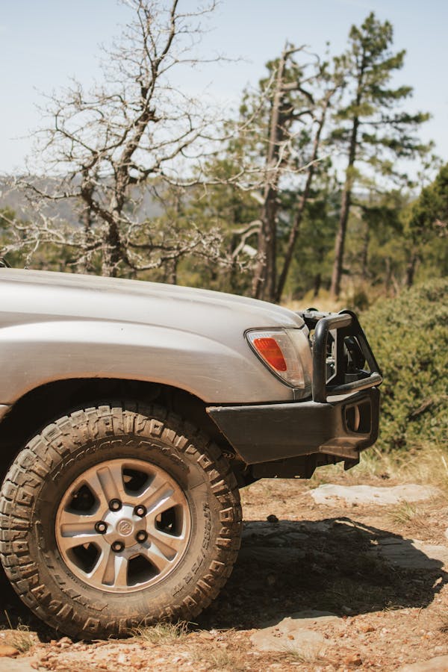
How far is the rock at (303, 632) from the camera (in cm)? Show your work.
Endpoints: (253, 631), (342, 631)
Physical span ≈ 37.7 cm
Span in the image = 342 - 253 = 89 px
Focal length ≈ 710 px
Distance from the camera = focal length · physical span / span in the image = 710 · 37.7 / 89 = 300.8 cm
